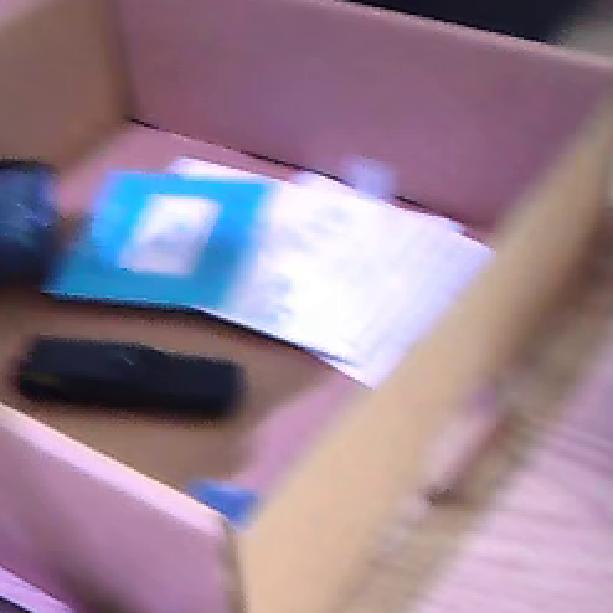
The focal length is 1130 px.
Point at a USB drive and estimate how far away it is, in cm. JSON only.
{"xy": [125, 373], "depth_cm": 33.7}
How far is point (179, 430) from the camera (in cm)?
33.3
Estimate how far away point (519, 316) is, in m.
0.31
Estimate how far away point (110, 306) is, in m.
0.38
